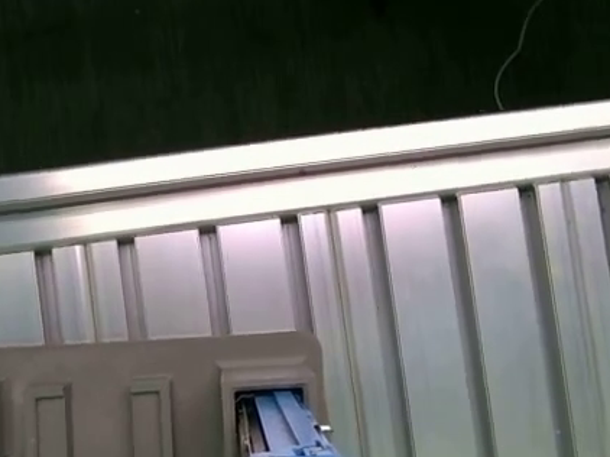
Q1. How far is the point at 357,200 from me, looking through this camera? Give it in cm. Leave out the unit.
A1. 28.4

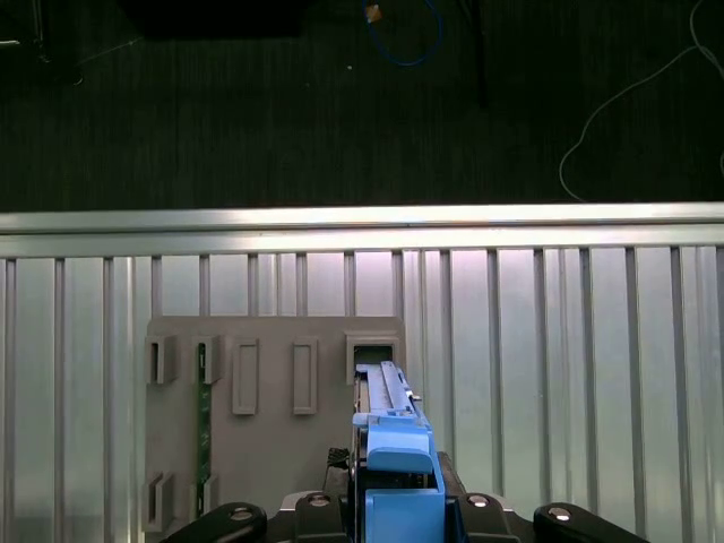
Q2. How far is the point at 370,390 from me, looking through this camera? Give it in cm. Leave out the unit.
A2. 19.6

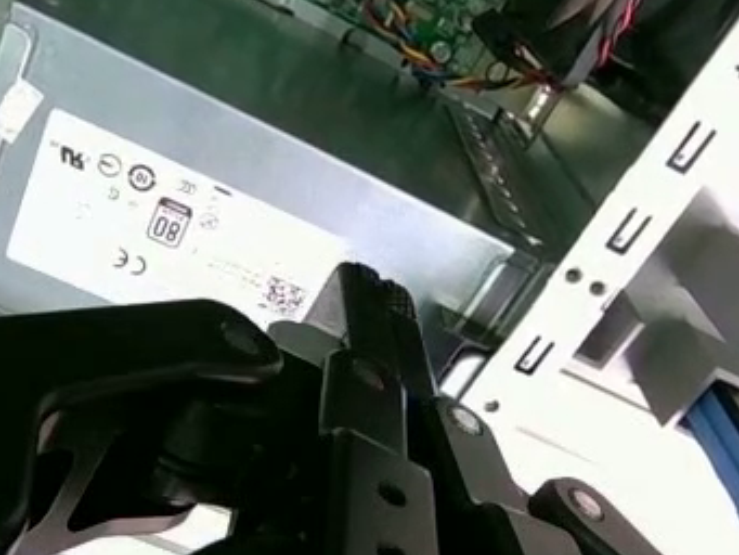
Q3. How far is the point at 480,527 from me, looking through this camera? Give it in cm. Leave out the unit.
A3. 9.8

